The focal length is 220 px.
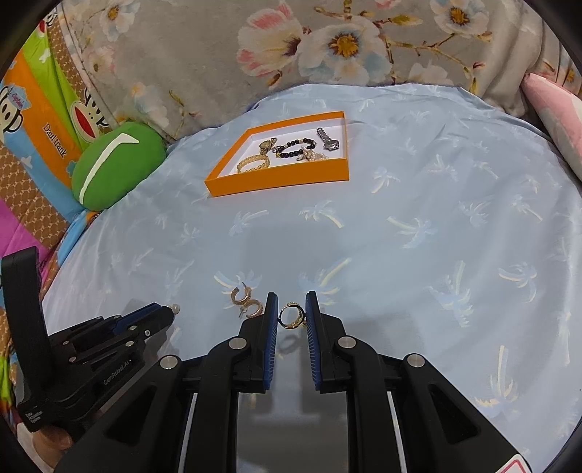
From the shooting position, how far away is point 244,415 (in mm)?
117

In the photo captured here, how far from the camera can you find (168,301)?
0.667 feet

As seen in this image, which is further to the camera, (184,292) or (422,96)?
(422,96)

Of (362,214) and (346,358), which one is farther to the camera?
(362,214)

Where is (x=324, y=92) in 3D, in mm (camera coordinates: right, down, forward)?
(73, -352, 431)

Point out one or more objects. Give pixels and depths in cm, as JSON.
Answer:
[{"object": "watch", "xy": [327, 140], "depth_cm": 34.9}]

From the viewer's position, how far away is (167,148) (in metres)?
0.627

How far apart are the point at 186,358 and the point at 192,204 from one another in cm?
24.6

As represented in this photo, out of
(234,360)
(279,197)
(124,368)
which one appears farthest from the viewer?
(279,197)

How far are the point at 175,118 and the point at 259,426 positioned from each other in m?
0.749

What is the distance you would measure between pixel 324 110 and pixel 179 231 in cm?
35.9

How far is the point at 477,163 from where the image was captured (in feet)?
0.761

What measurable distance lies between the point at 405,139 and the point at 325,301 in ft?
0.990

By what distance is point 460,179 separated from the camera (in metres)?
0.213

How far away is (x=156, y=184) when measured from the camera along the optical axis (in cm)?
45.7

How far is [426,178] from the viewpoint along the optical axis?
22.9 cm

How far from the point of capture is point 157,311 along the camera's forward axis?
0.549 feet

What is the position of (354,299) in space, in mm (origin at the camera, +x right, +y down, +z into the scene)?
(46, 40, 160)
